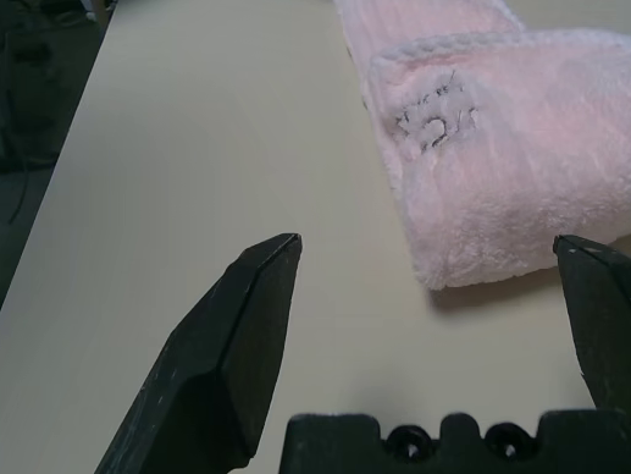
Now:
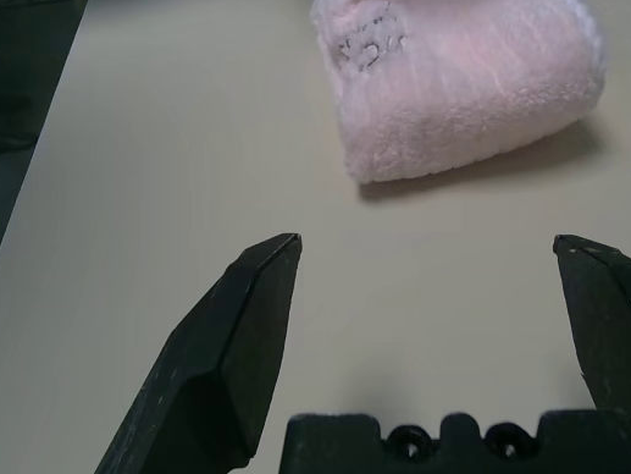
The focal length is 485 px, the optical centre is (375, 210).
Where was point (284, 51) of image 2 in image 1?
[318, 97]
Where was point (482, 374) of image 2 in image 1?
out of view
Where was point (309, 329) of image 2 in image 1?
hidden
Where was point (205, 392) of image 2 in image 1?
on the gripper
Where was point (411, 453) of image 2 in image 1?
on the gripper
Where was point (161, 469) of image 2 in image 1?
on the gripper
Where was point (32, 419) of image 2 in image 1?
out of view
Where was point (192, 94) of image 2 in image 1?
[218, 148]
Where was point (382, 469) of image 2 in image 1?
on the gripper
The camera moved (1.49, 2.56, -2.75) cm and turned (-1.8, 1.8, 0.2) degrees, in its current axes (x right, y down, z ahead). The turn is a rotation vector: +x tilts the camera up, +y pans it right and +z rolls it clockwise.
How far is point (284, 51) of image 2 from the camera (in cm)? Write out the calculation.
In image 1: (318, 97)
Lens distortion: small
With the camera's turn undone = (318, 97) rotated by (1.8, -1.8, -0.2) degrees = (302, 81)
Parallax in y = 81 - 51 = 30 px
Pixels from centre = 81 - 210 = -129 px
Depth = (focal length * move down - pixels from centre * move ahead) / parallax = (485 * 2.56 - (-129) * (-2.75)) / 30 = (1241.6 - 354.75) / 30 = 886.85 / 30 = 29.6 cm
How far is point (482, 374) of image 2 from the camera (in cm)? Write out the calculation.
In image 1: out of view, so can't triangulate
Depth by eye: about 16.5 cm
